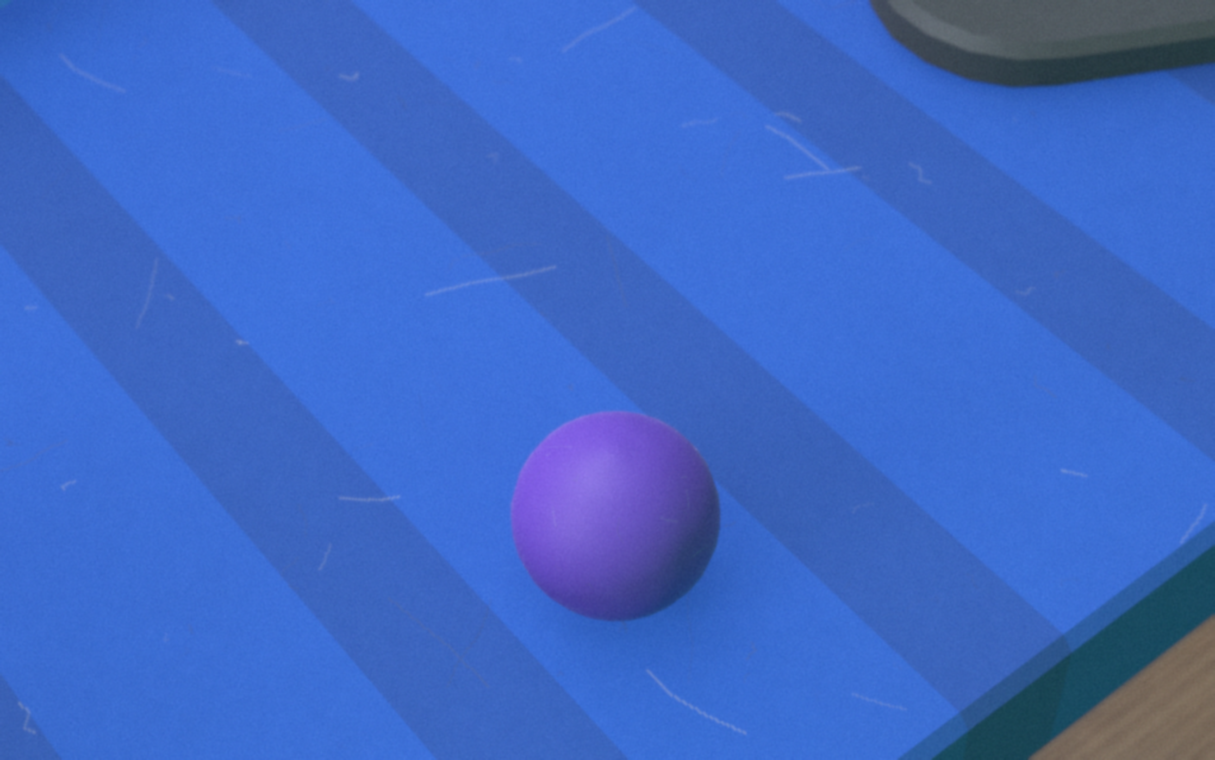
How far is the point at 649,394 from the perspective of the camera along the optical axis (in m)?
0.32

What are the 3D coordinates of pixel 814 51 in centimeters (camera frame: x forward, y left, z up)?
(36.4, -3.5, 5.6)

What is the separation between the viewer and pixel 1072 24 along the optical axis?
35.2cm

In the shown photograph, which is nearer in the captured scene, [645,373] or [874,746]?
[874,746]

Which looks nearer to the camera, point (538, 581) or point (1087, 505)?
point (538, 581)

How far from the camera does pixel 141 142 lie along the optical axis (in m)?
0.35

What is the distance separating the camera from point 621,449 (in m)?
0.27

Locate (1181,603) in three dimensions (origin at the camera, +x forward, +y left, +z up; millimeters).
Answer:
(304, -82, -32)

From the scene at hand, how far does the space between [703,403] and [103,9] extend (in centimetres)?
13.9

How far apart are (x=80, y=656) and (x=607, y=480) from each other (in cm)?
7.7

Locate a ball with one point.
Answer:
[615,516]

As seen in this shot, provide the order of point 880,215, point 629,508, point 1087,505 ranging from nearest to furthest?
point 629,508, point 1087,505, point 880,215

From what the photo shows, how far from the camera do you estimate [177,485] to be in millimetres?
306

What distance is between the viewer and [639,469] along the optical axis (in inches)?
10.69

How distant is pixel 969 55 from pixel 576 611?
0.420 ft

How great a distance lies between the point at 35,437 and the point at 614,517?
0.314ft

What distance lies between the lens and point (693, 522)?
27.4 cm

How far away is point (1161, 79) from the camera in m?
0.36
